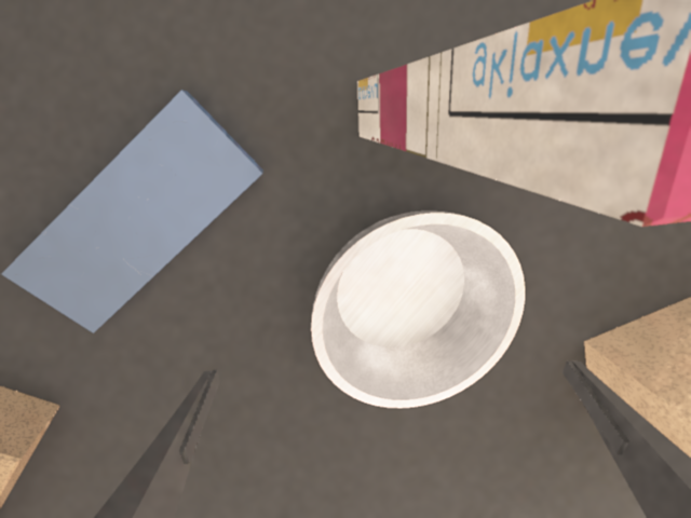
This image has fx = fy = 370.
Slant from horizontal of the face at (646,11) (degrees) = 90°
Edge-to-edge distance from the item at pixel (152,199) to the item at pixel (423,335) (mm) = 36 millimeters
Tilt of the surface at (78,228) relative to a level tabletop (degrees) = 0°
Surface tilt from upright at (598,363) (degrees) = 0°
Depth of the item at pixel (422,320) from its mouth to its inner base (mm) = 22 millimeters
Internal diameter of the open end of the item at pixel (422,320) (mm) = 71 millimeters
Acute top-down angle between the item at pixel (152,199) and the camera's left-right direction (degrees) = 41°
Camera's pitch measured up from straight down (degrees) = 24°
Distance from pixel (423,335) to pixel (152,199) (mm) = 117 millimeters
